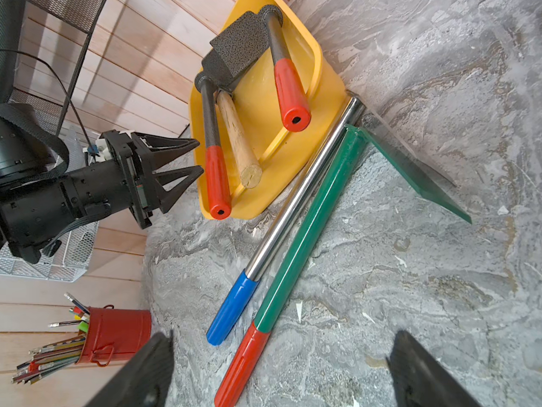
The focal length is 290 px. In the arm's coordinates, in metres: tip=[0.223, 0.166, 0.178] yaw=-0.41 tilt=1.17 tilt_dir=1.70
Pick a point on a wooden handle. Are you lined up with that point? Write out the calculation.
Wooden handle: at (249, 167)
Going straight down, the gripper lands at: (478, 342)
Offset right in the picture ≈ -0.142 m
Offset up in the picture ≈ 0.151 m
Picture right, in the arm's axes = (cos(yaw), sin(yaw)) = (cos(-0.41), sin(-0.41)) = (0.917, -0.399)
Picture up, in the arm's axes = (-sin(yaw), cos(yaw)) = (0.399, 0.917)
Move = offset right · picture right + offset up · picture up = -0.142 · (0.917, -0.399) + 0.151 · (0.399, 0.917) = (-0.070, 0.195) m
Goal = tip + move = (0.223, 0.166) + (-0.070, 0.195) = (0.153, 0.361) m
Distance to move = √((-0.070)² + 0.195²) = 0.207 m
Lined up (within 0.02 m)? 0.207 ≥ 0.02, so no
